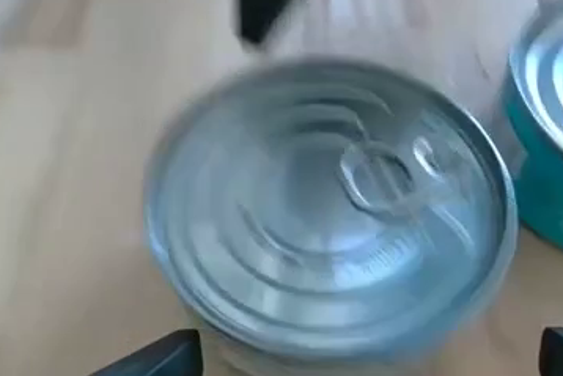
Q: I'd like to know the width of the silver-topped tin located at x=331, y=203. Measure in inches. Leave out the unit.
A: 3.3
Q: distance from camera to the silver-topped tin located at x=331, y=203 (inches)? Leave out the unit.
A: 4.7
